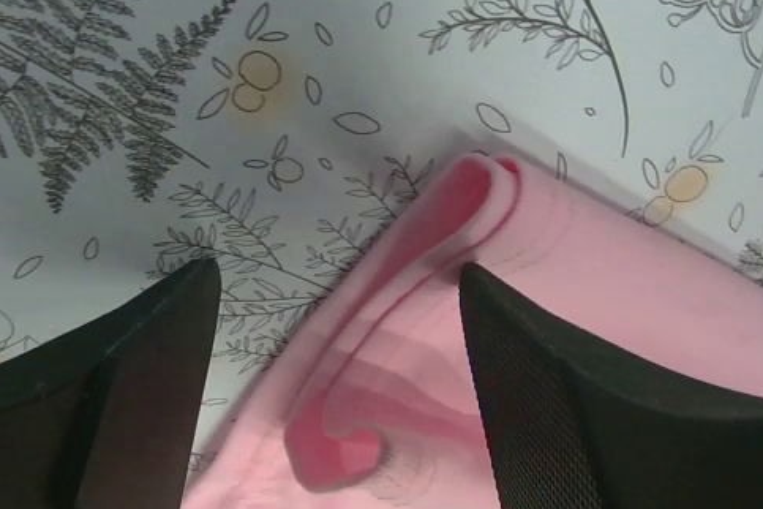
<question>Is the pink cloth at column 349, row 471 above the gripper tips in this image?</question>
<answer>no</answer>
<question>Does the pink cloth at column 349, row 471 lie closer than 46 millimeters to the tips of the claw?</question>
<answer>no</answer>
